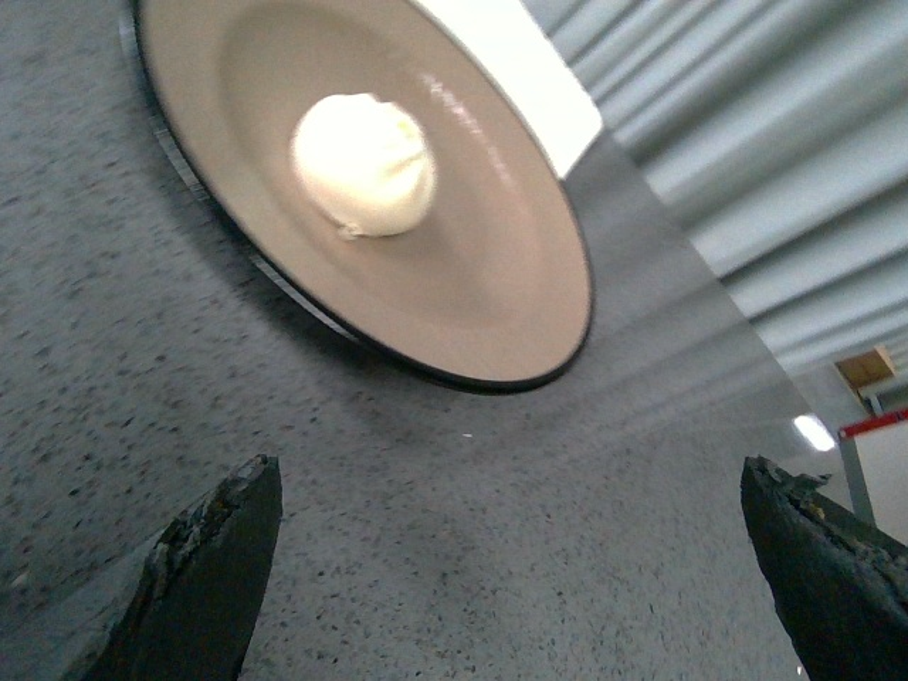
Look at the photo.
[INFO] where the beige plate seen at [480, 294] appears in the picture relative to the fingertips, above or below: above
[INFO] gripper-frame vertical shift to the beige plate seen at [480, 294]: 4 cm down
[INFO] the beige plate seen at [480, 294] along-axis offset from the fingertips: 16 cm
